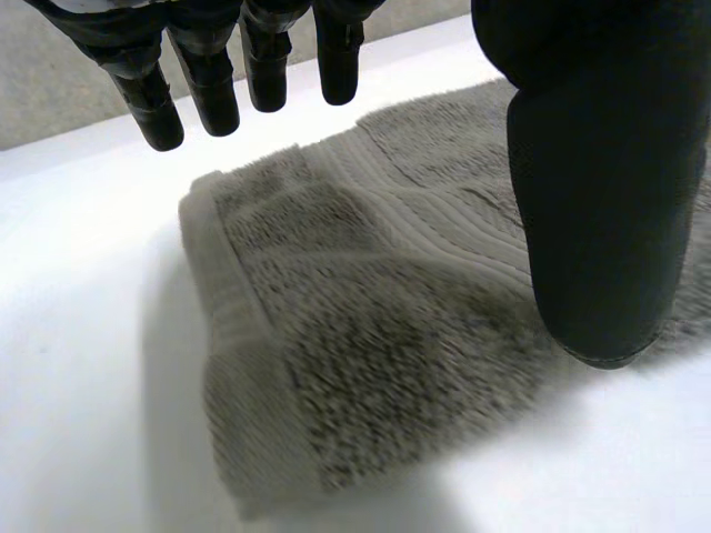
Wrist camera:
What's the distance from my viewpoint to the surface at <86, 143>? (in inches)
18
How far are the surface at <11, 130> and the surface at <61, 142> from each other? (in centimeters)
7
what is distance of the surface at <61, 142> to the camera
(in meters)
0.48
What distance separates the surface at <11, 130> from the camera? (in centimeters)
49
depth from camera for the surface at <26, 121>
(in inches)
19
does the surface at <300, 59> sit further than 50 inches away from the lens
no
